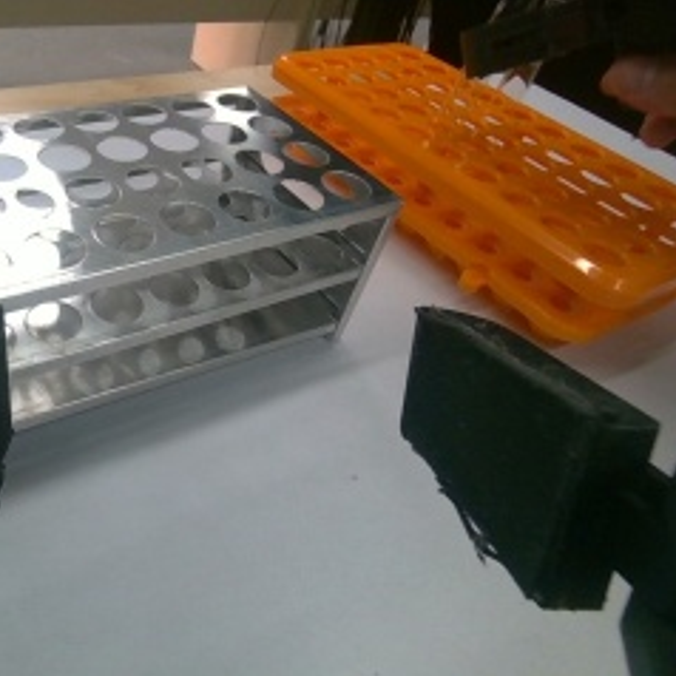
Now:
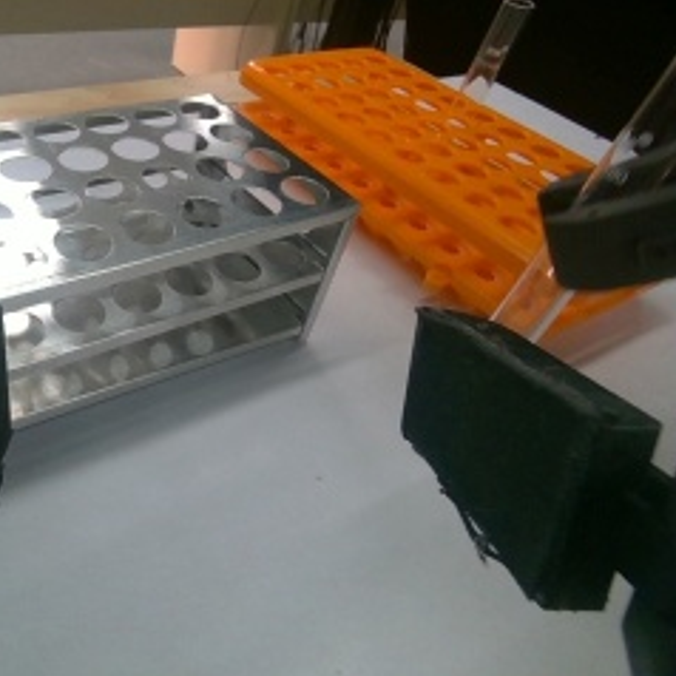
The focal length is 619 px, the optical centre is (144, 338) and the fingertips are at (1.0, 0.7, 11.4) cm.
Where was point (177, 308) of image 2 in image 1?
[212, 302]
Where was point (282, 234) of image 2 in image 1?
[320, 229]
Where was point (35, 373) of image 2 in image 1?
[66, 366]
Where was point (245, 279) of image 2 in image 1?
[281, 274]
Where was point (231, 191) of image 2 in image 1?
[273, 184]
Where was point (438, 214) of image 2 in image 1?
[476, 212]
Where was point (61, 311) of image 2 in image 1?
[97, 302]
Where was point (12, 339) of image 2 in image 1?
[42, 331]
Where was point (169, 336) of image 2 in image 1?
[202, 331]
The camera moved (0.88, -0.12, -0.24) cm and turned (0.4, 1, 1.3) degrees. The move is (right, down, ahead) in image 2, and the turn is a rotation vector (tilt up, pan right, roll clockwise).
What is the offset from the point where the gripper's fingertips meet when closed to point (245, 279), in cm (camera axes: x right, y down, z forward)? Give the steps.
In image 1: (281, 274)
Lens distortion: small
Without the rotation = (281, 274) rotated by (-0.4, -1, -1.3) degrees = (268, 276)
Parallax in x = 268 - 245 = 23 px
Pixels from centre = 268 - 144 = 124 px
Depth = (focal length * move right - pixels from centre * move ahead) / parallax = (619 * 0.88 - 124 * (-0.24)) / 23 = (544.72 - (-29.76)) / 23 = 574.48 / 23 = 25.0 cm
Right of the camera = (x - centre x) * depth / focal length = (245 - 144) * 25.0 / 619 = 4.1 cm
Down from the camera = (y - centre y) * depth / focal length = (279 - 338) * 25.0 / 619 = -2.4 cm
From the fingertips = (right, down, depth) - fingertips = (4.1, -2.4, 25.0) - (1.0, 0.7, 11.4) = (3.1, -3.1, 13.6) cm
Between the fingers? no
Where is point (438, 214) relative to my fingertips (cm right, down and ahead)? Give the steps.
In image 1: (476, 212)
Lens distortion: small
Without the rotation = (476, 212) rotated by (-0.4, -1, -1.3) degrees = (459, 210)
Parallax in x = 459 - 438 = 21 px
Pixels from centre = 459 - 144 = 315 px
Depth = (focal length * move right - pixels from centre * move ahead) / parallax = (619 * 0.88 - 315 * (-0.24)) / 21 = (544.72 - (-75.6)) / 21 = 620.32 / 21 = 29.5 cm
Right of the camera ~ 14.2 cm
Down from the camera ~ -6.0 cm
From the fingertips = (right, down, depth) - fingertips = (14.2, -6.0, 29.5) - (1.0, 0.7, 11.4) = (13.2, -6.7, 18.1) cm
Between the fingers? no
